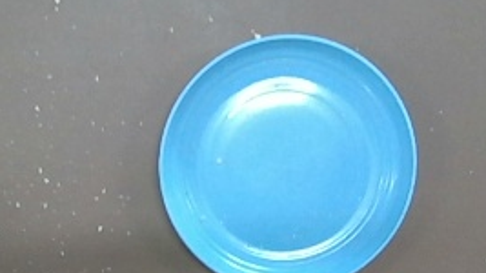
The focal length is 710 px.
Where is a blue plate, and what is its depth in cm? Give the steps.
Position in the image: (286, 150)
Opposite edges: (161, 163), (415, 163)
Span in pixels = 415 − 161 = 254 px
Physical span ≈ 19.7 cm
Depth = focal length × physical span / span in pixels = 710 × 19.7 / 254 = 55.1 cm
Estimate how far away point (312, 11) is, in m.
0.549
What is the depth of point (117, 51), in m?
0.544
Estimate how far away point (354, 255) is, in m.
0.561
